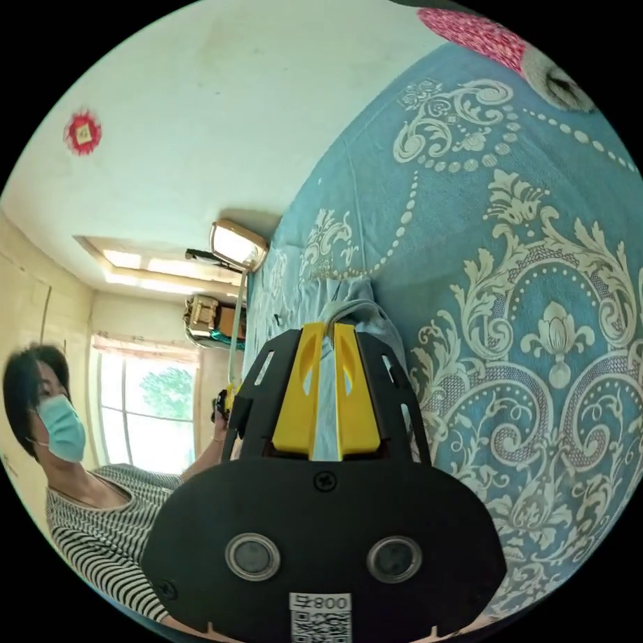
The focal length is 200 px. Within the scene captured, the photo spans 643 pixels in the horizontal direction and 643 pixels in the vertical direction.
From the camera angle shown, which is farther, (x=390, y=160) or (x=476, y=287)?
(x=390, y=160)

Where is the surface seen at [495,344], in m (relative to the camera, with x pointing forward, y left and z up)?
(0.156, -0.183, -0.022)

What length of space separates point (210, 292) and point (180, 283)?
1.629 ft

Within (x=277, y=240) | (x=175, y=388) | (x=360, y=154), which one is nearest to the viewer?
(x=360, y=154)

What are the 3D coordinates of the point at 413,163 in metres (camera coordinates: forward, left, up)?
(0.278, -0.171, 0.302)

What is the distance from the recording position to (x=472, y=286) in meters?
0.184

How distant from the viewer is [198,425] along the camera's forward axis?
3.380m

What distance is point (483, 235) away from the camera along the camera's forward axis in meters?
0.174

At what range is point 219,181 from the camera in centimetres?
84.7

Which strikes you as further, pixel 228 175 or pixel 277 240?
pixel 277 240

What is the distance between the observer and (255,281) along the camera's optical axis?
1596 millimetres

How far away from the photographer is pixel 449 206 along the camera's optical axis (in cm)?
21.8

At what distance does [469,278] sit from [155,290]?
441.8 cm

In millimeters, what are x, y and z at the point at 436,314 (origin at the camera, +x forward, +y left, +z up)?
(228, -148, 10)

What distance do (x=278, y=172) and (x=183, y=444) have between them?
5208 millimetres

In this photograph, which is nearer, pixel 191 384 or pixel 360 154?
pixel 360 154

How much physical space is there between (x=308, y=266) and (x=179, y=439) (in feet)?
16.422

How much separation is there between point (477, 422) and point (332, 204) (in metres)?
0.633

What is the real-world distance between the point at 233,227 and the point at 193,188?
388mm

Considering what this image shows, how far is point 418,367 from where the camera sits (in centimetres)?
24.0

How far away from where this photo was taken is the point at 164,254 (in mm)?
1795

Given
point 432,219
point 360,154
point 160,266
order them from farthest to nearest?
point 160,266, point 360,154, point 432,219

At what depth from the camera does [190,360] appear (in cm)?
350.8
